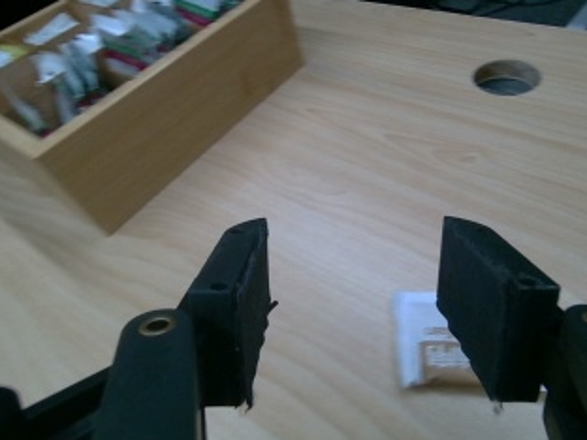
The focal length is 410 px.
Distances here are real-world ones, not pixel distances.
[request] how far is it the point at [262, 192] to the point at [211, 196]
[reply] 0.038 m
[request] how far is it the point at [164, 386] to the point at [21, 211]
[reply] 0.346 m
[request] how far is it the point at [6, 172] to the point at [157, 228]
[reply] 0.193 m
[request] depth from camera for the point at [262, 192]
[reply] 0.288 m
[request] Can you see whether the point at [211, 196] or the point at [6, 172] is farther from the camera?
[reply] The point at [6, 172]
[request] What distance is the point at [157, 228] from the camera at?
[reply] 0.290 m
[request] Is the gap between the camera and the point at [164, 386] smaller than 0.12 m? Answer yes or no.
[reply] Yes
